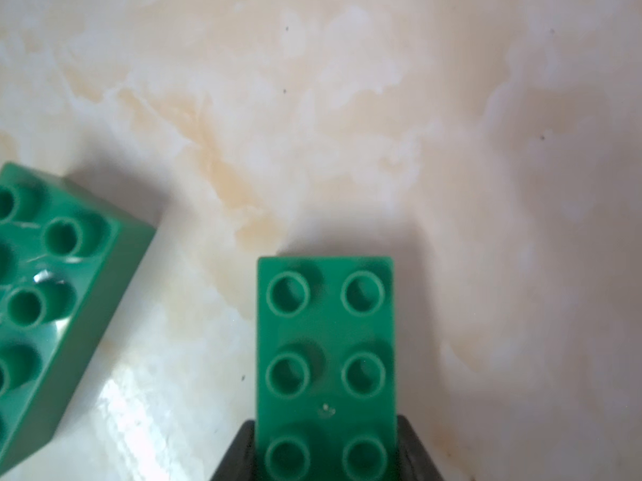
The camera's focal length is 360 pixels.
Tell me if the green oblong brick near (325, 326) is beyond 200 mm from the camera.
[a] No
[b] Yes
a
Looking at this photo, what's the depth of point (259, 37)?
[a] 108 mm
[b] 333 mm
[c] 584 mm
[d] 190 mm
a
I want to know how far the green oblong brick near (325, 326) is from point (442, 256).
[a] 44 mm
[b] 87 mm
a
60 mm — is point (49, 346) closer than that to the camera?
[a] Yes
[b] No
b
What distance separates point (442, 256) from the camera?
[a] 106 mm
[b] 232 mm
a
